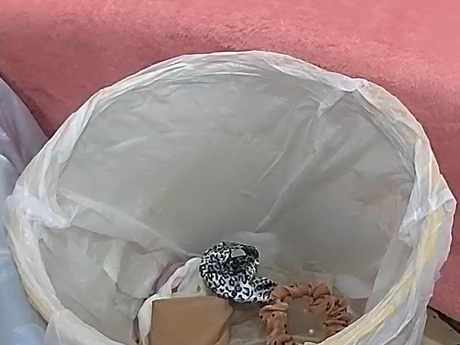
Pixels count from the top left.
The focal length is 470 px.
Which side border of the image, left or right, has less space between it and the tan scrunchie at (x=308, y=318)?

right

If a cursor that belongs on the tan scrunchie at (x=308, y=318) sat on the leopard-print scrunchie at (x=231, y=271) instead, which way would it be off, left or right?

left

